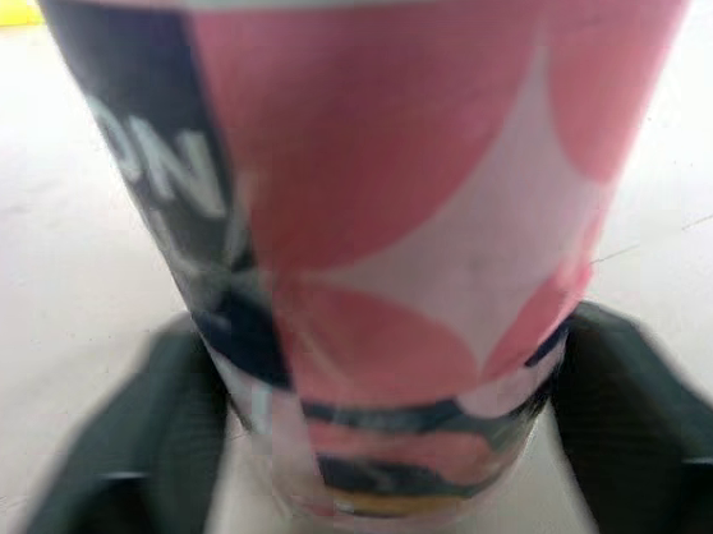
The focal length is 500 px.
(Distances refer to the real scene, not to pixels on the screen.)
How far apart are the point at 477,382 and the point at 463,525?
32 mm

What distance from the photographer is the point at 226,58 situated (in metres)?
0.042

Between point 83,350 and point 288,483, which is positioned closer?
point 288,483

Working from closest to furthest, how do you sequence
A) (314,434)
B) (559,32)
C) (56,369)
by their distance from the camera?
(559,32), (314,434), (56,369)

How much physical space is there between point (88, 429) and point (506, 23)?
6.4cm

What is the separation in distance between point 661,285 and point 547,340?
3.41 inches

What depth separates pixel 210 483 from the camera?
0.070 m

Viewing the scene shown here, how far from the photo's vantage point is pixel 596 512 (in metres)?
0.067

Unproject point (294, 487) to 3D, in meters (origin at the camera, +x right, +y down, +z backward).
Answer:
(-0.010, 0.035, -0.079)

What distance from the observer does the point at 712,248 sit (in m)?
0.141

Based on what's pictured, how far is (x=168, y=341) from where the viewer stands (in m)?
0.074

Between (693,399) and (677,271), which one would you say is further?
(677,271)

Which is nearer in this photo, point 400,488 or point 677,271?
point 400,488

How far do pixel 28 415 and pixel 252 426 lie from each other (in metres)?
0.066

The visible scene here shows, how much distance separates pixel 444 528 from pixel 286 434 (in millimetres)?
32

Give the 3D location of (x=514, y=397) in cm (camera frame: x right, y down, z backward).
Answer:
(2.1, 1.8, -6.7)

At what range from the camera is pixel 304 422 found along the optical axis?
2.52 inches

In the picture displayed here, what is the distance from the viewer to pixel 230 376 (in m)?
0.067

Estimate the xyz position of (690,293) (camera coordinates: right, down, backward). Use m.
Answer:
(0.086, 0.007, -0.128)

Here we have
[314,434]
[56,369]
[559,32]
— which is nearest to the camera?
[559,32]

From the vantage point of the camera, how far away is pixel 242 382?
66 mm

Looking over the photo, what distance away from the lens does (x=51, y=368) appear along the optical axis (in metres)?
0.116
